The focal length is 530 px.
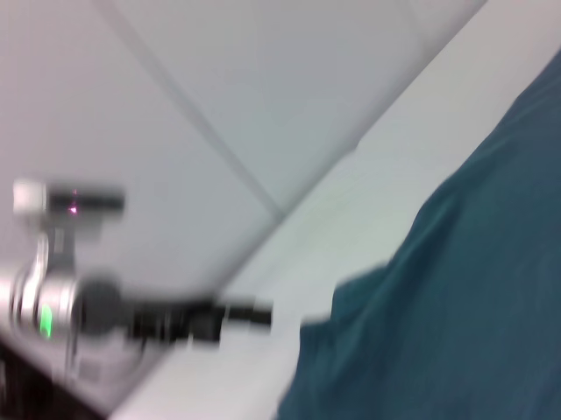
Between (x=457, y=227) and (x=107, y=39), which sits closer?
(x=457, y=227)

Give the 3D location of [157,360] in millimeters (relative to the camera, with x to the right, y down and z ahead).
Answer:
(-192, 221, 797)

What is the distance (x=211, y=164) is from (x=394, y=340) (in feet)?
1.378

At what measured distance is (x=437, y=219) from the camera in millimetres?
557

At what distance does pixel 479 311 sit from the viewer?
451 mm

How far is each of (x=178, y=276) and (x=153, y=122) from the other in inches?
9.05

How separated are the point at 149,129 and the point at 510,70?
1.626 feet

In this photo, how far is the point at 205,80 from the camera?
0.774 metres

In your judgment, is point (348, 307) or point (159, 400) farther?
point (159, 400)

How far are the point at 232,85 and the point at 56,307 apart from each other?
17.64 inches

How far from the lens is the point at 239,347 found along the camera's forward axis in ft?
2.194

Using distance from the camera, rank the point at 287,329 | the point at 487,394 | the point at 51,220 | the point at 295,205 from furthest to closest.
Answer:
the point at 295,205, the point at 287,329, the point at 51,220, the point at 487,394

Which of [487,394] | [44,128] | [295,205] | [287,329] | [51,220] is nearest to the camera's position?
[487,394]

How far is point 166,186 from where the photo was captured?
77.6cm

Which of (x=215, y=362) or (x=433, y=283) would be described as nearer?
(x=433, y=283)

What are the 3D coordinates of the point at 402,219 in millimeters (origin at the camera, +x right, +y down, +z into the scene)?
(137, 8, 624)

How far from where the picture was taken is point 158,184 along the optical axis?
0.772 m

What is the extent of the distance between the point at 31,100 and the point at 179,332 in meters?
0.404

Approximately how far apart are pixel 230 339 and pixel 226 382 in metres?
0.074

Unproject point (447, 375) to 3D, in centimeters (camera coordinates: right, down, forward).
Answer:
(13.0, 13.2, 43.0)

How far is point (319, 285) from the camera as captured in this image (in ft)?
2.113

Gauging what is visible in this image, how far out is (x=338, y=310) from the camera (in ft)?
1.802

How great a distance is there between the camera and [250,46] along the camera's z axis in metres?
0.787
